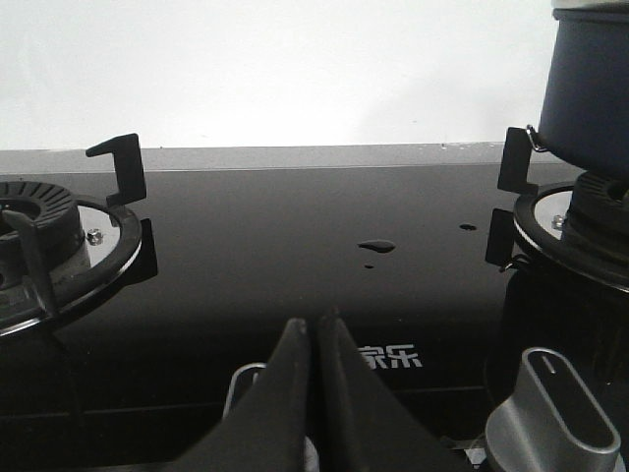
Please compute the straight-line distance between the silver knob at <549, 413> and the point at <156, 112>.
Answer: 46.8 cm
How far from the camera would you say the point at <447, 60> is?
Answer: 51.6 cm
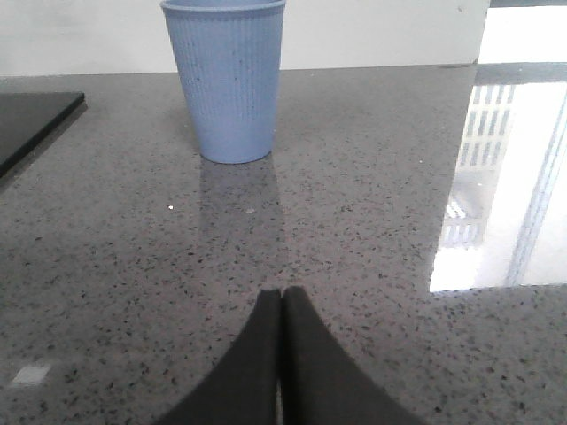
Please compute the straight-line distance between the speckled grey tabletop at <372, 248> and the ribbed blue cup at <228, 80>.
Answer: 13.7 cm
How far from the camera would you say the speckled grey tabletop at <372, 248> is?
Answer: 23.2 cm
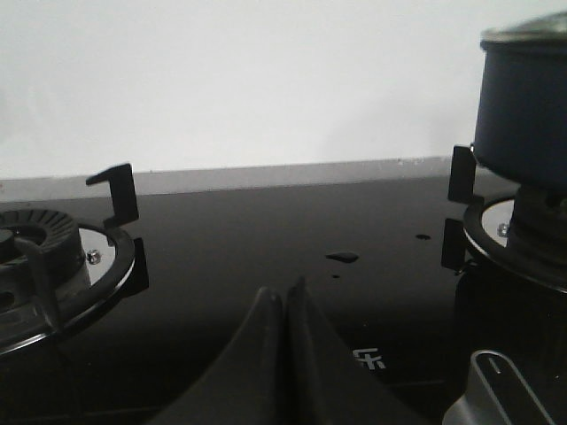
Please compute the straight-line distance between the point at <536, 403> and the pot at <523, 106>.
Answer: 18.3 cm
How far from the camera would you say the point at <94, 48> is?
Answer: 48.5 cm
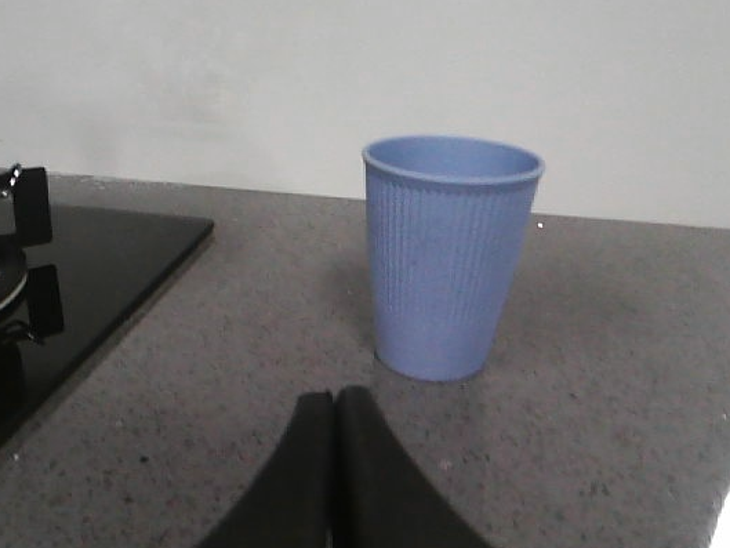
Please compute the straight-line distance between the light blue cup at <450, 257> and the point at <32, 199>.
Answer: 26.3 cm
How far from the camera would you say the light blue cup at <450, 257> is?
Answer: 28.9 cm
